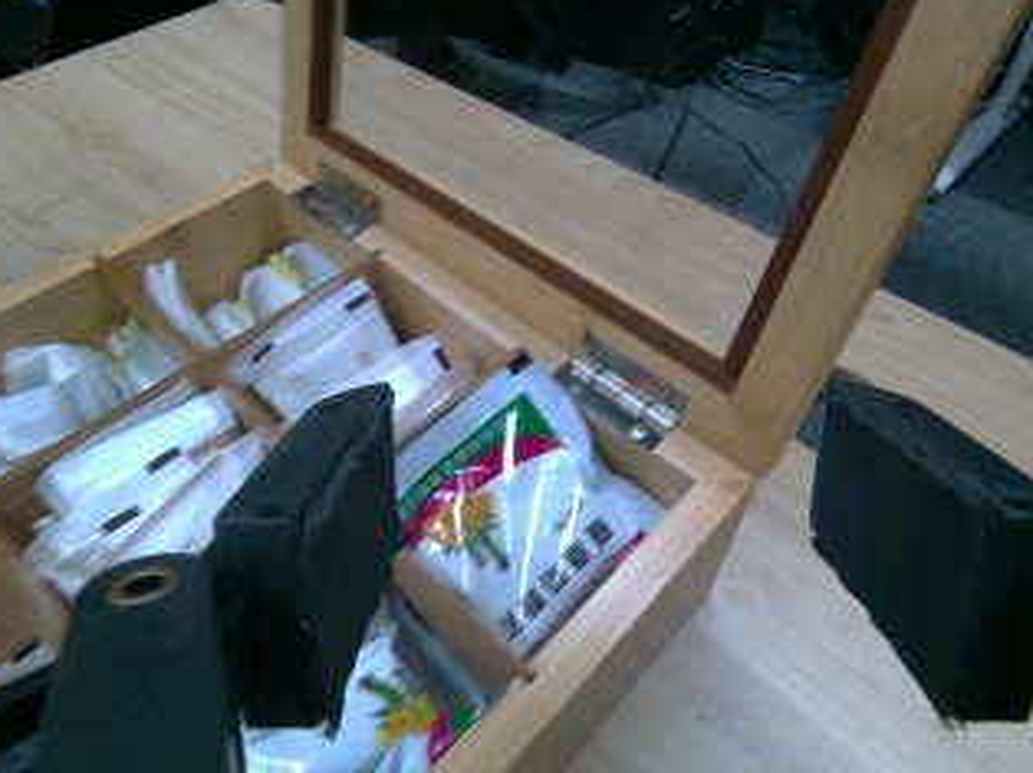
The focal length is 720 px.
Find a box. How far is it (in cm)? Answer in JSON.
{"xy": [528, 251], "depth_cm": 23.0}
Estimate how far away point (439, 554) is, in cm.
19.4
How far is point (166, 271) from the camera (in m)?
0.26
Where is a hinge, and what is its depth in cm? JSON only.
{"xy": [610, 386], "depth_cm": 21.3}
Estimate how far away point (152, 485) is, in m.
0.20
